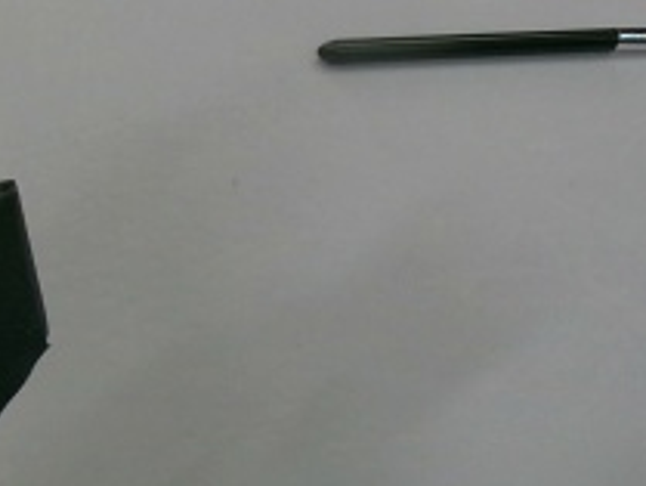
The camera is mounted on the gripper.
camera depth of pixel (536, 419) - 17.0 cm.
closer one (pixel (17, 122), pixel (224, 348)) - Pixel (224, 348).
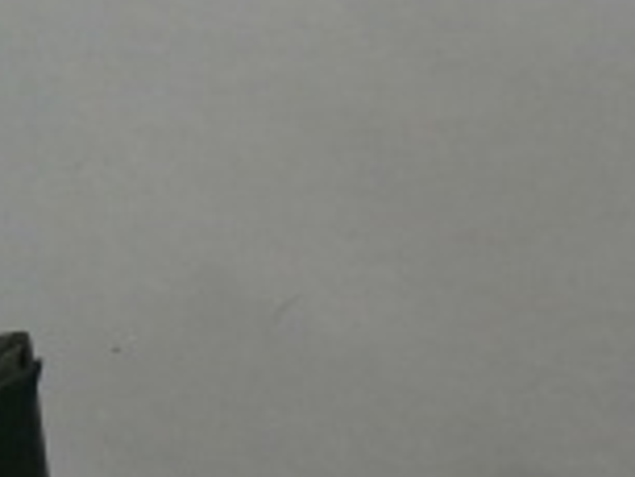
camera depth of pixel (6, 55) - 21.3 cm.
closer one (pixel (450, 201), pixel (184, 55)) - Pixel (450, 201).
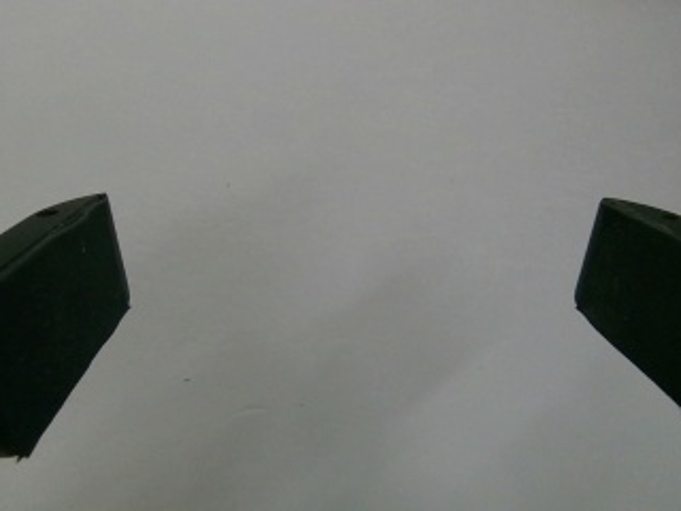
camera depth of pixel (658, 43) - 28.9 cm.
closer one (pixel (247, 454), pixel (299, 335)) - Pixel (247, 454).
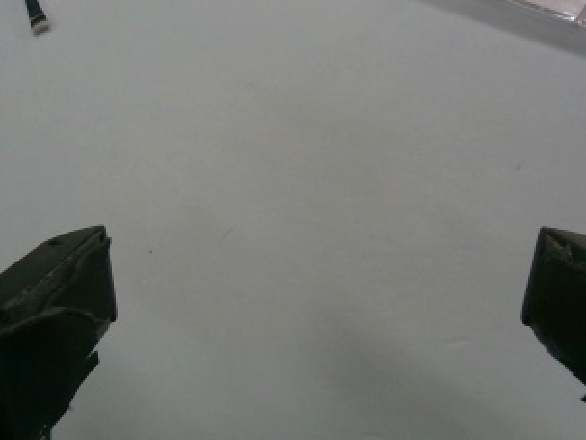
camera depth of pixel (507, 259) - 16.4 cm.
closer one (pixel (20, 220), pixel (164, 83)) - Pixel (20, 220).
